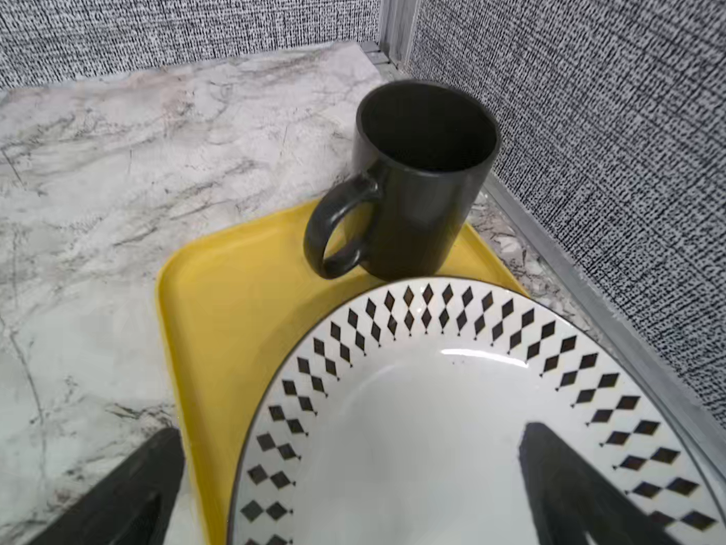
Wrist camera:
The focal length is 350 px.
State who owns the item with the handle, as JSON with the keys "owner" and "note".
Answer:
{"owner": null, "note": "The photo can't show who owns it."}
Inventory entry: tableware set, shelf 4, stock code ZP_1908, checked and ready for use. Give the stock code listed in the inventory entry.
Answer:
The stock code is ZP_1908.
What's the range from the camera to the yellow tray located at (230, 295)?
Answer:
About 23.0 centimetres from the camera.
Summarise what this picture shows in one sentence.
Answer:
A black mug and a white plate with a dark diamond-patterned rim are on a yellow tray, with dark gripper fingers at the bottom edge of the view.
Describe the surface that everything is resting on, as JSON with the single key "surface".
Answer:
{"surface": "white and grey marble-patterned surface"}
